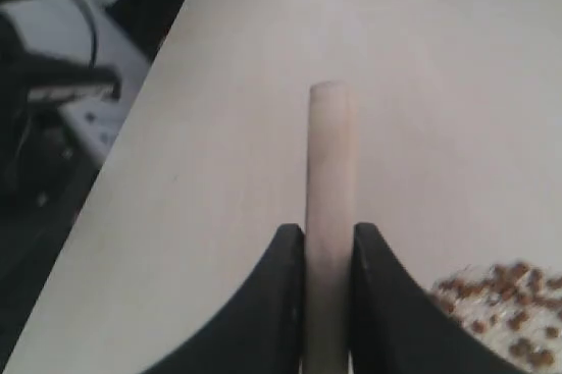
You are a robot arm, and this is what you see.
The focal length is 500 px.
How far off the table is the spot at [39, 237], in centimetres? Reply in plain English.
Its height is 2 cm.

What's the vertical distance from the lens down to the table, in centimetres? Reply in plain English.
It's 30 cm up.

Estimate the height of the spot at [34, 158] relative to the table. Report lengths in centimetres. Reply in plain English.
Its height is 6 cm.

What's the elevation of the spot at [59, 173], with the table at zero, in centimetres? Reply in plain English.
Its height is 3 cm.

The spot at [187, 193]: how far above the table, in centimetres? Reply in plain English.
Its height is 0 cm.

